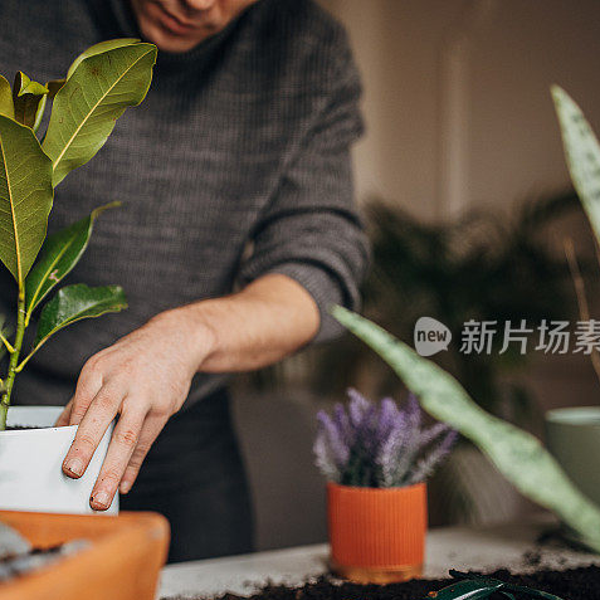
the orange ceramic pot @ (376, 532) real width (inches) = 3.6
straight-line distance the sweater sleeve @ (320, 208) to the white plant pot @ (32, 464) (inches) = 24.8
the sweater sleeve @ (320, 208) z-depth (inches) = 46.0
